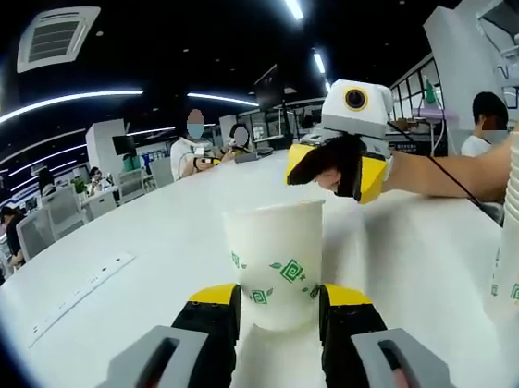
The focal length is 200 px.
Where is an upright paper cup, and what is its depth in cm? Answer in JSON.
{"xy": [274, 260], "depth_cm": 10.4}
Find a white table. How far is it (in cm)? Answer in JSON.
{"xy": [140, 243], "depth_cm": 29.2}
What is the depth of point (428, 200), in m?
0.29
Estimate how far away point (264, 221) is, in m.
0.10
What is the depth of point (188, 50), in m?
2.38
